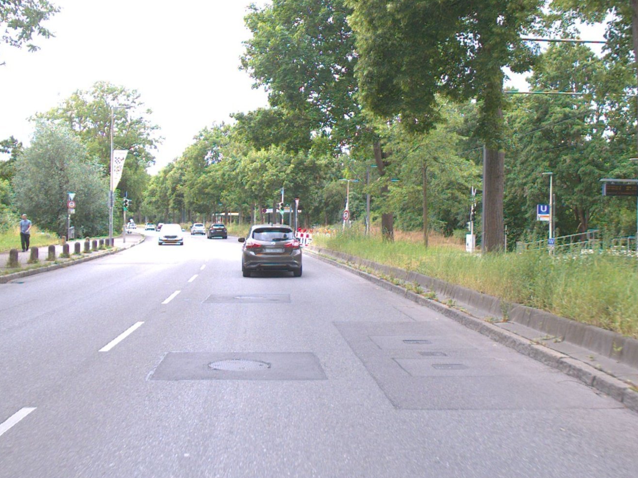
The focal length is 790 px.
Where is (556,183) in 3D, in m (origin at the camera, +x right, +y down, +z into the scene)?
(16.77, -3.74, 55.87)

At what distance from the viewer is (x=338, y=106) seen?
31358mm

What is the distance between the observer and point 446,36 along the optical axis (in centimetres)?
1831

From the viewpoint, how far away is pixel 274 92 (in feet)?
101

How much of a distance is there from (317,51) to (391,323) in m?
21.8

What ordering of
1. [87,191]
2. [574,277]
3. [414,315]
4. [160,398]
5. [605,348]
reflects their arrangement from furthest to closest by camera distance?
[87,191] → [414,315] → [574,277] → [605,348] → [160,398]

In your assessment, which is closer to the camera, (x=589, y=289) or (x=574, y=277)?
(x=589, y=289)

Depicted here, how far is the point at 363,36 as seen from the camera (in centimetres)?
1718

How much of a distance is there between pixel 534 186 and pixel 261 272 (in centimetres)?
3917

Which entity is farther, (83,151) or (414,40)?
(83,151)

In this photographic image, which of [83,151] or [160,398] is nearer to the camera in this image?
[160,398]

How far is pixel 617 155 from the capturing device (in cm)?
5508

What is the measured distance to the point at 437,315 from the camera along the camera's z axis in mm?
13601

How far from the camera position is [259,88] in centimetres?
3571

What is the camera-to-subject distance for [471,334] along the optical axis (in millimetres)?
11364

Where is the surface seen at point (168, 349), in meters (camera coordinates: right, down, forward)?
(-1.86, 1.30, 9.73)

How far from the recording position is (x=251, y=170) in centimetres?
6272

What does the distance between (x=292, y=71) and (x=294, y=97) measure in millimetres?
1163

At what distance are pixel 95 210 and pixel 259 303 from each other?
199 feet

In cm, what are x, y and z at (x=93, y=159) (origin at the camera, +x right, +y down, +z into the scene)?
(-2146, -722, 7439)

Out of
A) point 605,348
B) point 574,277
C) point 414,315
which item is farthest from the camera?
point 414,315

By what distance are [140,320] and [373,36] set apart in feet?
27.1

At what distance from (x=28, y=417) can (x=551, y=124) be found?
52560 mm
